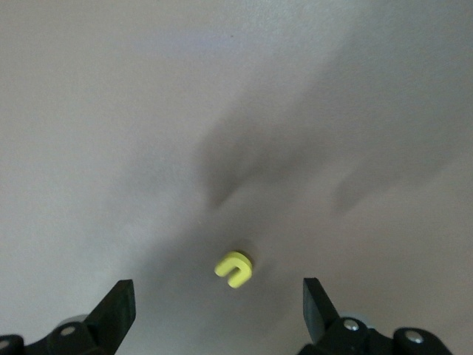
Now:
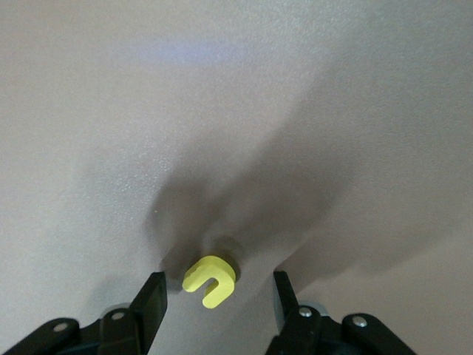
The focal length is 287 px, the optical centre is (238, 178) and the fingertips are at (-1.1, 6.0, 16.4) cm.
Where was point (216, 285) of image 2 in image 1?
[238, 272]
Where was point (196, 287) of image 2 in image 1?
[223, 272]
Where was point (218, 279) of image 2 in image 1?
[240, 267]
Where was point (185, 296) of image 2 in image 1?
[215, 279]
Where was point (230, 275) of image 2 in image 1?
[249, 266]
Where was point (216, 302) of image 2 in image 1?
[239, 284]
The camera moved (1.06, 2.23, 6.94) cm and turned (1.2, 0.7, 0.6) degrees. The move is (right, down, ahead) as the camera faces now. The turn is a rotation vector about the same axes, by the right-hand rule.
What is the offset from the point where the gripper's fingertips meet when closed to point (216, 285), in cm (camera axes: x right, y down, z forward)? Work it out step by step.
Same point in image 1: (238, 272)
Lens distortion: small
Without the rotation = (238, 272) rotated by (-1.2, -0.7, -0.6) degrees = (236, 279)
Parallax in x = 236 − 216 = 20 px
Pixels from centre = 236 − 238 = -2 px
Depth = (focal length × move right − pixels from centre × move ahead) / parallax = (287 × 1.06 − (-2) × 6.94) / 20 = (304.22 − (-13.88)) / 20 = 318.1 / 20 = 15.9 cm
Right of the camera = (x − centre x) × depth / focal length = (216 − 238) × 15.9 / 287 = -1.2 cm
Down from the camera = (y − centre y) × depth / focal length = (285 − 178) × 15.9 / 287 = 5.9 cm
Offset = (right, down, depth) − fingertips = (-1.2, 5.9, 15.9) − (-1.1, 6.0, 16.4) = (-0.1, -0.1, -0.5) cm
Is that point where the fingertips would close? yes
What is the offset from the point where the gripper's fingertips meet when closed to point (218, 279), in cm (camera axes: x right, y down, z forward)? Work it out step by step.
Same point in image 1: (240, 267)
Lens distortion: small, but the point shifts too little to triangulate reliably
Depth ≈ 14.8 cm
Right of the camera = (x − centre x) × depth / focal length = (218 − 238) × 14.8 / 287 = -1.0 cm
Down from the camera = (y − centre y) × depth / focal length = (279 − 178) × 14.8 / 287 = 5.2 cm
Offset = (right, down, depth) − fingertips = (-1.0, 5.2, 14.8) − (-1.1, 6.0, 16.4) = (0.1, -0.8, -1.6) cm
Is that point where the fingertips would close? yes
